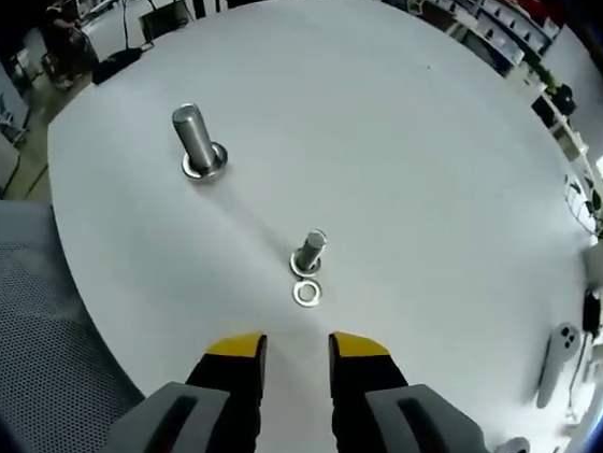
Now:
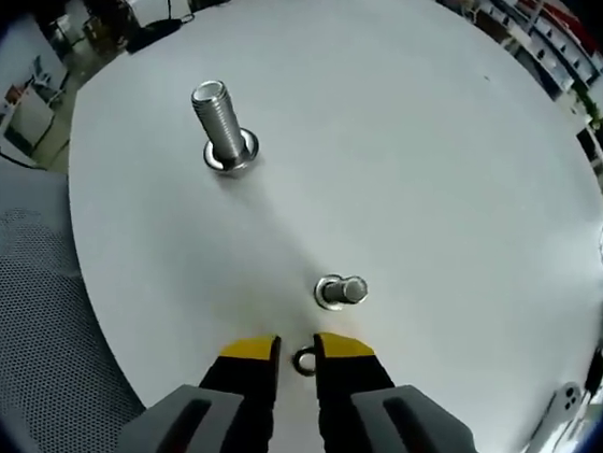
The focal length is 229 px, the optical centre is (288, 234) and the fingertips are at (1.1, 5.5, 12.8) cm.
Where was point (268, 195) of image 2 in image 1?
[241, 197]
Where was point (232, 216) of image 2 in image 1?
[211, 217]
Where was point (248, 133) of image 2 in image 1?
[218, 146]
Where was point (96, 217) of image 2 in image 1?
[85, 236]
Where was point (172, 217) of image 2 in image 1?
[158, 224]
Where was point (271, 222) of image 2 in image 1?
[246, 221]
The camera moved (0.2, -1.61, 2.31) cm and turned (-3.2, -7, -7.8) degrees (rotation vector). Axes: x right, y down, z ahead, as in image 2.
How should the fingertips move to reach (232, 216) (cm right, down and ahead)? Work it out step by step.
Match in image 1: (211, 217)
Lens distortion: small
Without the rotation = (211, 217) rotated by (3.2, 7, 7.8) degrees = (244, 197)
Disparity in y = 197 - 216 = -19 px
Pixels from centre = 197 - 234 = -37 px
Depth = (focal length * move down - pixels from centre * move ahead) / disparity = (229 * (-1.61) - (-37) * 2.31) / (-19) = (-368.69 - (-85.47)) / (-19) = -283.22 / (-19) = 14.9 cm
Right of the camera: about -3.8 cm
Down from the camera: about -1.2 cm
Offset = (right, down, depth) - fingertips = (-3.8, -1.2, 14.9) - (1.1, 5.5, 12.8) = (-4.9, -6.7, 2.1) cm
Would closing now pinch that exact spot? no
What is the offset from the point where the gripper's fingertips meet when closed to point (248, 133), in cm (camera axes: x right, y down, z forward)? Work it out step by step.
Match in image 1: (218, 146)
Lens distortion: too large to triangulate
Estimated depth: about 14.1 cm
Right of the camera: about -2.7 cm
Down from the camera: about -6.7 cm
Offset = (right, down, depth) - fingertips = (-2.7, -6.7, 14.1) - (1.1, 5.5, 12.8) = (-3.8, -12.2, 1.3) cm
Would closing now pinch that exact spot? no
